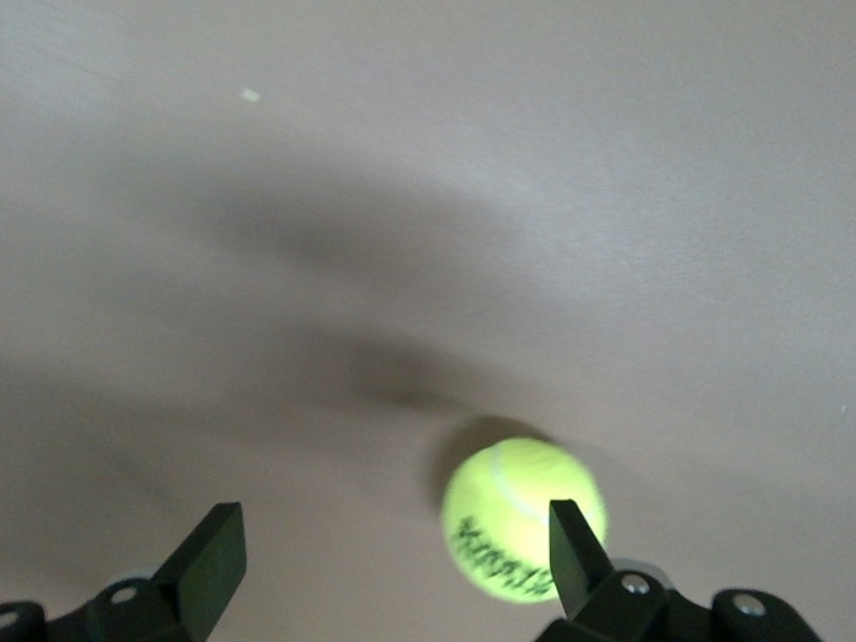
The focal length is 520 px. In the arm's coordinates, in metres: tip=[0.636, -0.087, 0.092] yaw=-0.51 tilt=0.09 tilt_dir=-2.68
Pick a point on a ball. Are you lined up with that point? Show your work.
Ball: at (500, 491)
Where the gripper would land: (415, 412)
Gap right in the image ~ 0.036 m
Gap up in the image ~ -0.014 m
Image right, in the arm's axes = (cos(yaw), sin(yaw)) = (cos(-0.51), sin(-0.51)) = (0.873, -0.488)
Image up, in the arm's axes = (-sin(yaw), cos(yaw)) = (0.488, 0.873)
Move = gap right * image right + gap up * image up = 0.036 * (0.873, -0.488) + (-0.014) * (0.488, 0.873) = (0.025, -0.030) m
New position = tip + move = (0.636, -0.087) + (0.025, -0.030) = (0.661, -0.117) m
Length of the move = sqrt(0.025**2 + (-0.030)**2) = 0.039 m
Lined up (within 0.02 m)? 0.039 >= 0.02, so no
